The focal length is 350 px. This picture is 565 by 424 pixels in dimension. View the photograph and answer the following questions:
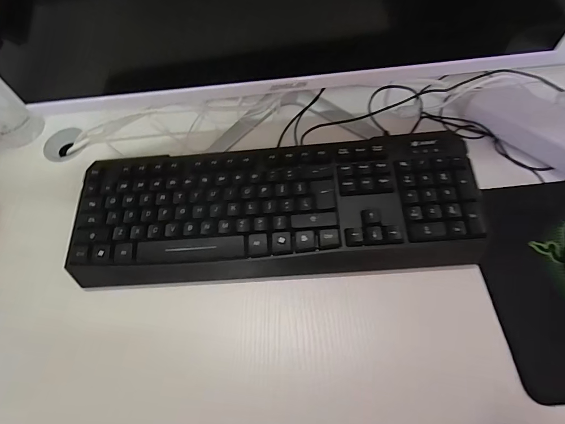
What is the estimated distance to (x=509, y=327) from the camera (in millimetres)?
320

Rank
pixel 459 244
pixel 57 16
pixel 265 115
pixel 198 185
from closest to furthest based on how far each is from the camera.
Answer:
pixel 459 244 < pixel 198 185 < pixel 265 115 < pixel 57 16

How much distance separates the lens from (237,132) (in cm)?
45.9

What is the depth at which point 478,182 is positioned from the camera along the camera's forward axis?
1.241 feet

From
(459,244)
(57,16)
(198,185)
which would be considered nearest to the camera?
(459,244)

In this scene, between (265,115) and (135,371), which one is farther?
(265,115)

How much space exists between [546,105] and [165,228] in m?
0.477

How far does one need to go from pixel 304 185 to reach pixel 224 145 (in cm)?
13.7

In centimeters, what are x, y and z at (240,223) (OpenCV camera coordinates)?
(-4.4, 1.2, 36.5)

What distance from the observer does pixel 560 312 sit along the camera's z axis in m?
0.318

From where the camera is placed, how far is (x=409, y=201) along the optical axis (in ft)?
1.184

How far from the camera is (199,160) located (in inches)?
15.86

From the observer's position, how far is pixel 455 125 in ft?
1.397

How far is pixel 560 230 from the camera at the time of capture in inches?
14.16

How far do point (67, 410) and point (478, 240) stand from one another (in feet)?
1.480

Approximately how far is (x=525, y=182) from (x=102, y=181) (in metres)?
0.469

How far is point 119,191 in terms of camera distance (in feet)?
1.285

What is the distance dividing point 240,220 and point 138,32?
56.4 centimetres

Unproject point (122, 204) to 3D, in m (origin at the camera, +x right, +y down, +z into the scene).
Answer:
(-0.176, -0.008, 0.384)

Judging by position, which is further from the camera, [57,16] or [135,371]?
[57,16]

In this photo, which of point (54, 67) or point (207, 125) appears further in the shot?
point (54, 67)

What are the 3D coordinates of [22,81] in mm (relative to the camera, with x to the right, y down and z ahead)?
(-397, -199, 532)

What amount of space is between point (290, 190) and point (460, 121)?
0.232 m
